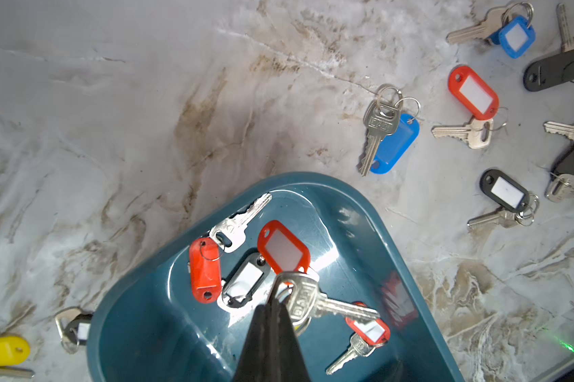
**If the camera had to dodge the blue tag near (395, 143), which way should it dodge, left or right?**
left

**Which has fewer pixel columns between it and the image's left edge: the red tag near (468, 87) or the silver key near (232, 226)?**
the silver key

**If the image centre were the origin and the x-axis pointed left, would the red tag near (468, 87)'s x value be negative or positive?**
negative

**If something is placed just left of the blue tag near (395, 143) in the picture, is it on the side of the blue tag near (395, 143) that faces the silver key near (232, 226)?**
yes

